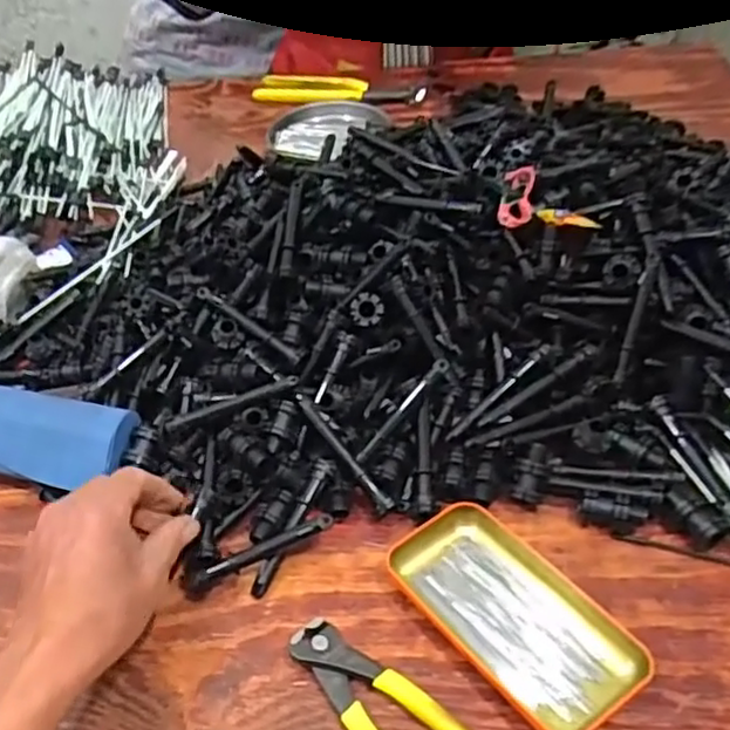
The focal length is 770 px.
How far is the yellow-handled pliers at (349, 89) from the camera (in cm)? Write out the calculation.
Opposite edges: (252, 90), (427, 89)
True size across the view ≈ 21.2 cm
Size in the image = √((427 − 252)² + (90 − 89)²) = 175 px
Distance from the camera = focal length × true size / size in the image = 770 × 21.2 / 175 = 93.3 cm
